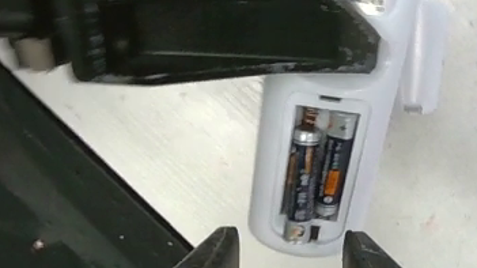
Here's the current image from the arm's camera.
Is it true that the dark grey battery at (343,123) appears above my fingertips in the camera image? yes
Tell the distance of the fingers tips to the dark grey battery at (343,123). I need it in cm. approximately 4.8cm
